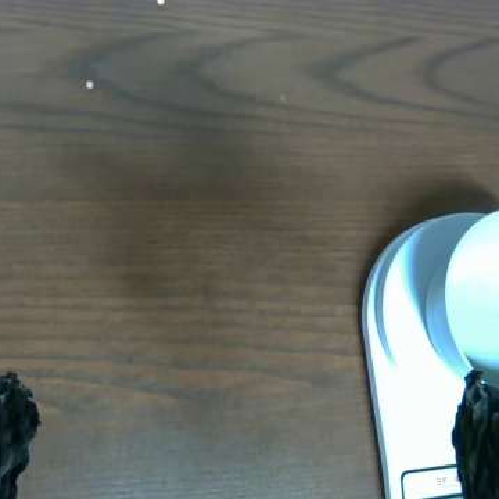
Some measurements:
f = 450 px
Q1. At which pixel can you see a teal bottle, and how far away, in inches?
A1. Not visible.

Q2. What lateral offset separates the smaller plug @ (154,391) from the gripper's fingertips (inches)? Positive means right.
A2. Can't see any smaller plug.

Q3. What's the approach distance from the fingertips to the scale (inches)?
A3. 6

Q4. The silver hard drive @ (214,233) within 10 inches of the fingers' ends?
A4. Not found.

